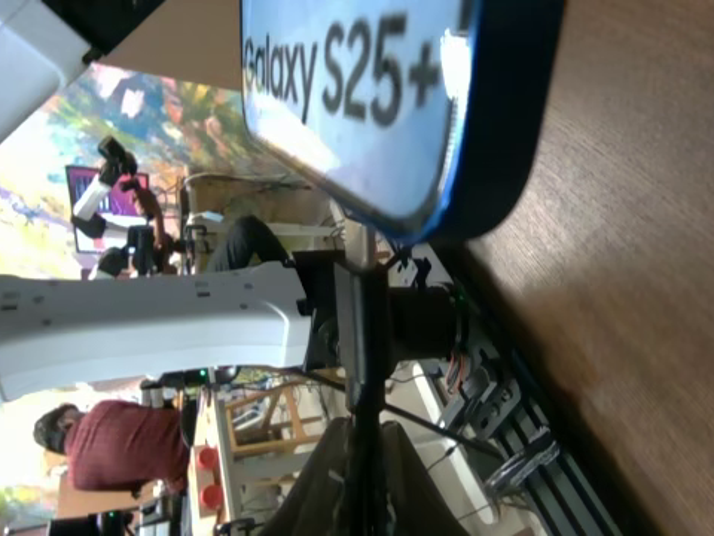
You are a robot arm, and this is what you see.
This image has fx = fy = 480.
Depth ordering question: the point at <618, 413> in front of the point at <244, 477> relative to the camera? yes
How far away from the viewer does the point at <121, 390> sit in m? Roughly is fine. around 2.7m
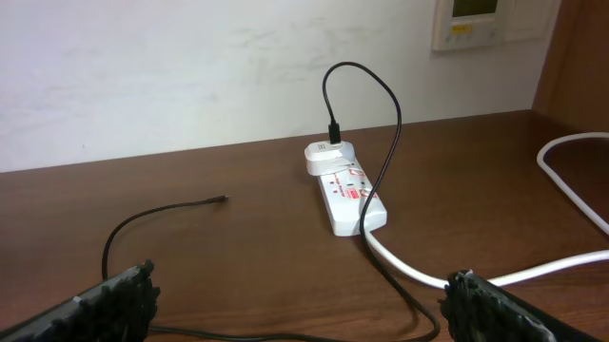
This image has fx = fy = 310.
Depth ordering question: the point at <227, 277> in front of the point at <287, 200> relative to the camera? yes
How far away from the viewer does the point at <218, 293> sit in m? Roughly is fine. around 0.3m
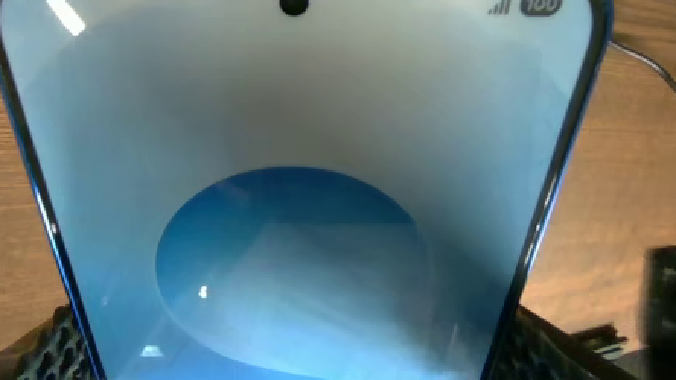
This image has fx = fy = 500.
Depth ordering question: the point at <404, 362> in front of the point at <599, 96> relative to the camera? yes
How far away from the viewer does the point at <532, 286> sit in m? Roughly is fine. around 0.5m
